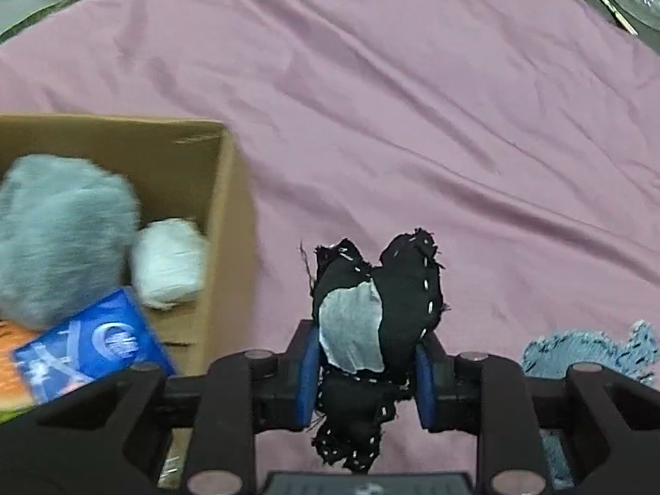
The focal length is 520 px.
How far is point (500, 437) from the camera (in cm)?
7.2
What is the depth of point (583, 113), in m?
0.416
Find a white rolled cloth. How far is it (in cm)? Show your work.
Position in the image: (168, 261)
Edges: (169, 218), (169, 310)
Span in the image = 310 - 218 = 92 px
Actual span ≈ 4.8 cm
Depth = focal length * actual span / span in the image = 520 * 4.8 / 92 = 27.1 cm
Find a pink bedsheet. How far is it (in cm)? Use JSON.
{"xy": [443, 80], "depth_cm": 39.9}
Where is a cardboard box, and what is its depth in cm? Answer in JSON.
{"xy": [227, 191], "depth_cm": 21.5}
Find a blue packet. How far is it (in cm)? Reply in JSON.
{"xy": [95, 351], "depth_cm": 21.0}
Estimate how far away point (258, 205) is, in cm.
30.9
